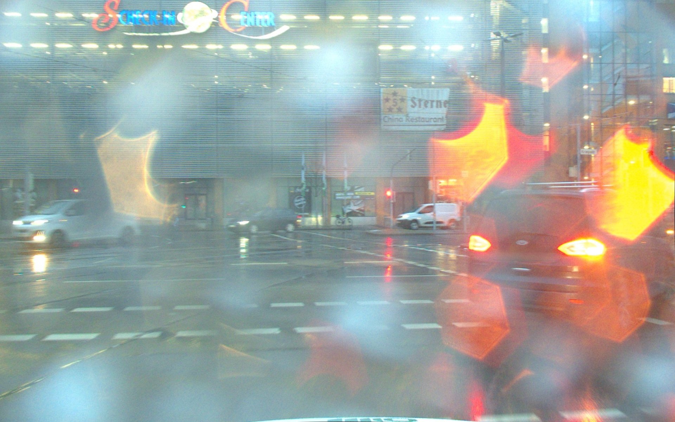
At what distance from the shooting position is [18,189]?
55473 millimetres

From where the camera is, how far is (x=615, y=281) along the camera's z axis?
20.4ft

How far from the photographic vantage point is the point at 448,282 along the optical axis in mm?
6809

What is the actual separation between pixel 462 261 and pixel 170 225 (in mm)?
52509

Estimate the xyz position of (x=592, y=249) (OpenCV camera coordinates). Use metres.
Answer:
(2.77, 0.44, 6.31)

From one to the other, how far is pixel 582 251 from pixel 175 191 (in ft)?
182

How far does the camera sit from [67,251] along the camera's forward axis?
22584mm

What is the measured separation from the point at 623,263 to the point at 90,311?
6964 mm

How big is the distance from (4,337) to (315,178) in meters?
50.6

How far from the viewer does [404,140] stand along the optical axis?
56.7 metres

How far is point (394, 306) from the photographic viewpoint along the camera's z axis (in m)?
8.64

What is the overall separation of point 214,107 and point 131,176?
1035 cm

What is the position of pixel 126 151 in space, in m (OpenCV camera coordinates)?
(-21.13, -5.19, 55.43)

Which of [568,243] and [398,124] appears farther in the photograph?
[398,124]

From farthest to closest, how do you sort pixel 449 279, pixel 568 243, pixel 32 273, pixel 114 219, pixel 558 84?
pixel 558 84
pixel 114 219
pixel 32 273
pixel 449 279
pixel 568 243

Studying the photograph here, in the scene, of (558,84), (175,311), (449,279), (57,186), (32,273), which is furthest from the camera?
(558,84)

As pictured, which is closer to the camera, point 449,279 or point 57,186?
point 449,279

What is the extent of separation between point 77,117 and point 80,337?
5474 centimetres

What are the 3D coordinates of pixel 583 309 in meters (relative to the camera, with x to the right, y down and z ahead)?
(2.65, 1.08, 6.27)

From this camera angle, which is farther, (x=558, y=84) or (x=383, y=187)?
(x=558, y=84)

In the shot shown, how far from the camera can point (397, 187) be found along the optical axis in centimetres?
5931

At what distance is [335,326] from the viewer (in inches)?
281

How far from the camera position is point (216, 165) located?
5575cm
